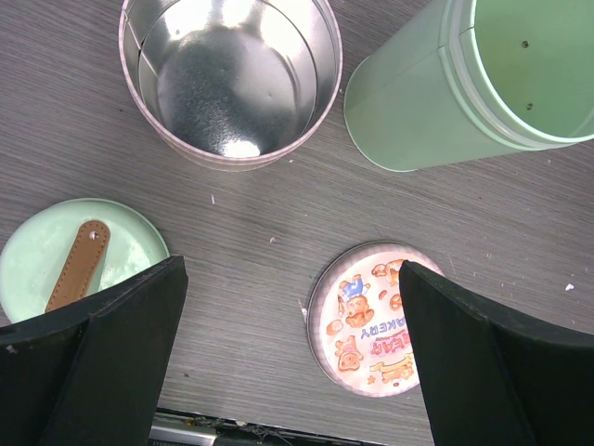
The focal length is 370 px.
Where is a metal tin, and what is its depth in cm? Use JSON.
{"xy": [357, 334], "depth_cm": 30.5}
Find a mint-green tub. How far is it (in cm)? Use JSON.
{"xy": [481, 78], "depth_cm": 16.2}
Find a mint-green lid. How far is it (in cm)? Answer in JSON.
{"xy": [33, 255], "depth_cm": 23.8}
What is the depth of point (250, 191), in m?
0.293
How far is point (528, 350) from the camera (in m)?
0.068
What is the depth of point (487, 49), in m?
0.233
